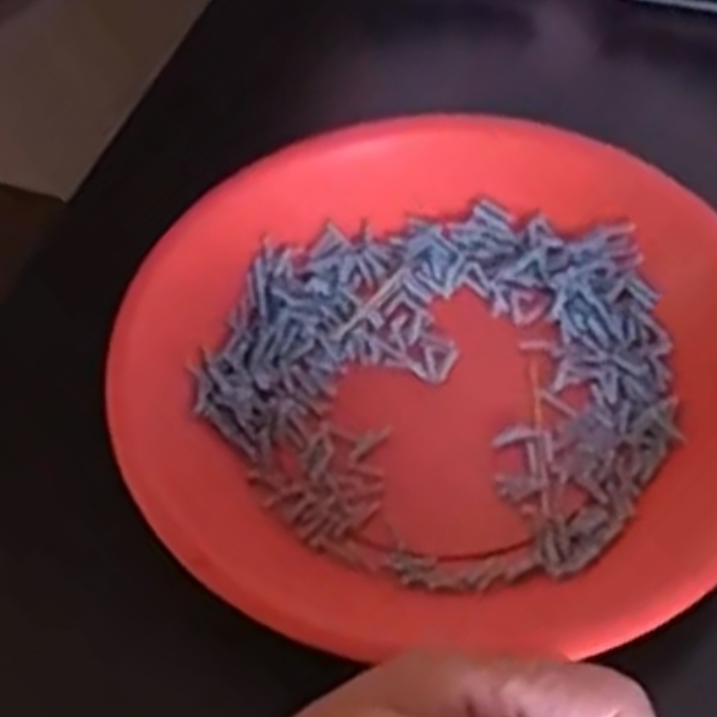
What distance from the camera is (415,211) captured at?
1.475 ft

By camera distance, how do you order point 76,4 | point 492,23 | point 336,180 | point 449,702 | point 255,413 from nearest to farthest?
point 449,702, point 255,413, point 336,180, point 492,23, point 76,4

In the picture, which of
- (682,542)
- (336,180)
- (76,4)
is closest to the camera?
(682,542)

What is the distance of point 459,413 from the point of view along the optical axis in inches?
15.86

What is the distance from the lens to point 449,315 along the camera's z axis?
427 mm

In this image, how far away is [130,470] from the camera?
1.198 feet

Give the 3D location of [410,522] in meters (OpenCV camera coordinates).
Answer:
(0.015, 0.048, 0.380)

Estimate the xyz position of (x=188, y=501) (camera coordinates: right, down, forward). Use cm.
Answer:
(-4.8, 4.0, 36.7)

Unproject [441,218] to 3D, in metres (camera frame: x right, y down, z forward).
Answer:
(0.028, -0.047, 0.448)

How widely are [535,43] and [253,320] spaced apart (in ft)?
0.637

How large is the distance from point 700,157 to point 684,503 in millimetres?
221

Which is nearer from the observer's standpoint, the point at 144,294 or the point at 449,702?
the point at 449,702

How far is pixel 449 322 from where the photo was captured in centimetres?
42.6

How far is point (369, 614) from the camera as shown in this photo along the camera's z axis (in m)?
0.359

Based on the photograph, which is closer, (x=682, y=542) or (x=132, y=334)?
(x=682, y=542)

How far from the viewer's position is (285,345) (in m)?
0.417

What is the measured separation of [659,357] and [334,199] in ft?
0.391

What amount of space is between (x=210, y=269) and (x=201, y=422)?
2.18 inches

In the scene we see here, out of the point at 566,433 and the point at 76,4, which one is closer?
the point at 566,433

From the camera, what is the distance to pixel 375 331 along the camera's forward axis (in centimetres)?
42.0

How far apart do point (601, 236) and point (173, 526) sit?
17.1cm

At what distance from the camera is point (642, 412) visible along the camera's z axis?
1.313 ft

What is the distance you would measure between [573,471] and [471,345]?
55 millimetres
